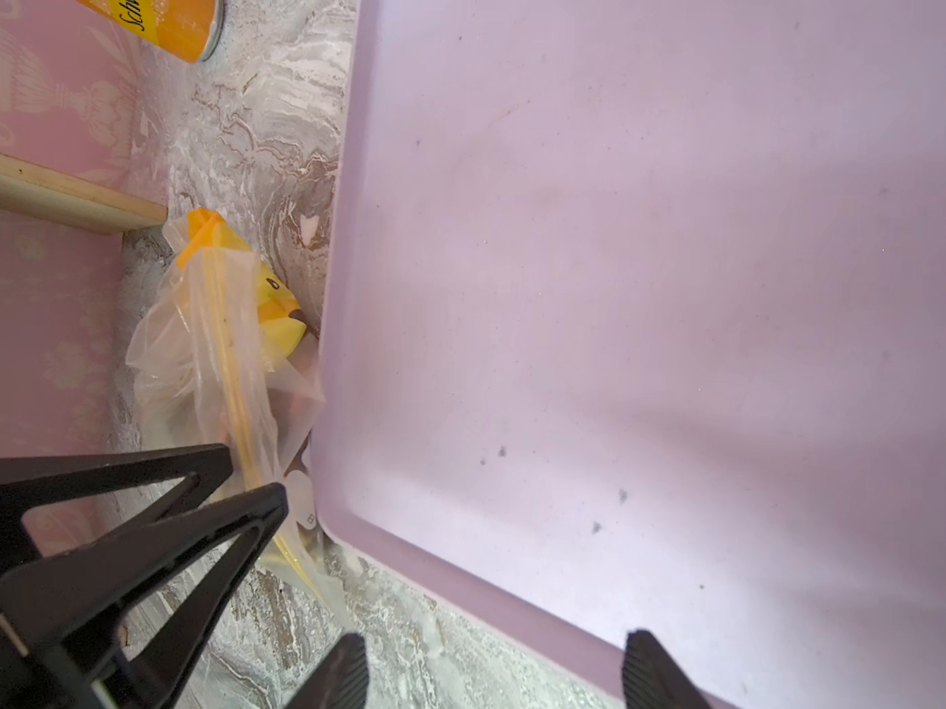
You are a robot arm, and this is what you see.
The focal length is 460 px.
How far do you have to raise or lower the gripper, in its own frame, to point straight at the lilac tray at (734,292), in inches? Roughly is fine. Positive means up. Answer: 2
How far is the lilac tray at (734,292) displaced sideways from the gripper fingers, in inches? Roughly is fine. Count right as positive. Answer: 3
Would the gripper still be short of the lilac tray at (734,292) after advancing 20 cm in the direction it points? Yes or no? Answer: no
